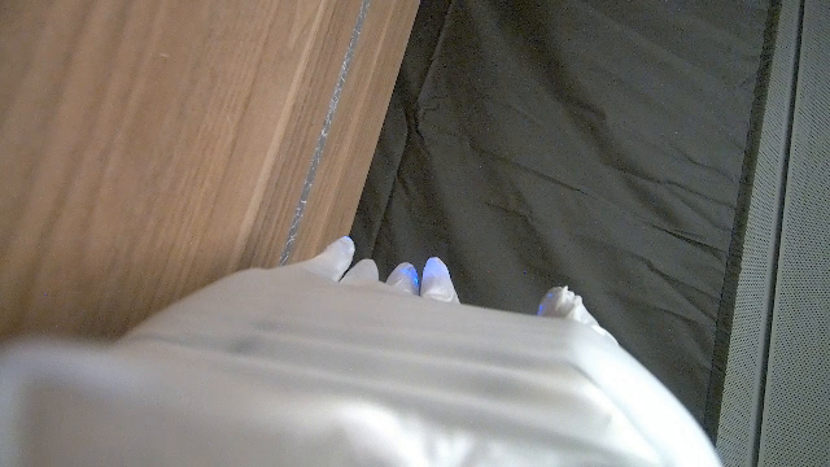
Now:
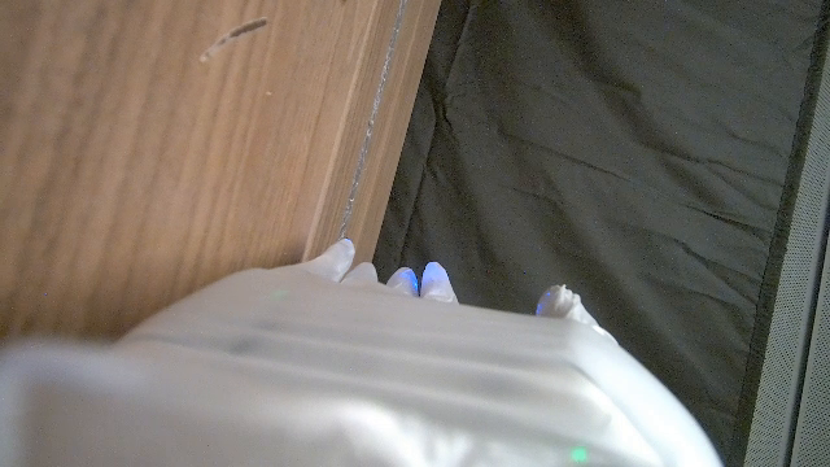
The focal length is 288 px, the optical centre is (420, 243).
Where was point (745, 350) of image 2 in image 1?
[707, 368]
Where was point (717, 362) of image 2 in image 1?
[682, 379]
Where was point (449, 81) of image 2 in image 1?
[422, 94]
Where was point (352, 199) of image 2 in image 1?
[304, 200]
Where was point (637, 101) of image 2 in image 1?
[602, 123]
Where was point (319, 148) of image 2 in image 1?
[252, 136]
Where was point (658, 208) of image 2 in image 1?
[623, 225]
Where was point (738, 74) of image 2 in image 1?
[692, 104]
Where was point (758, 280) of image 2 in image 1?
[717, 298]
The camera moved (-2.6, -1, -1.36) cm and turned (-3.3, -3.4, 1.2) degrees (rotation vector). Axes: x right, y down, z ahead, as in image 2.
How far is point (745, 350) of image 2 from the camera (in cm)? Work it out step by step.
Match in image 1: (707, 368)
Lens distortion: small, but non-square pixels can throw off triangulation
Depth ≈ 58.6 cm
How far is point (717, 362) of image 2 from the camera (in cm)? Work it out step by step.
Match in image 1: (682, 379)
Lens distortion: small, but non-square pixels can throw off triangulation
Depth ≈ 58.0 cm
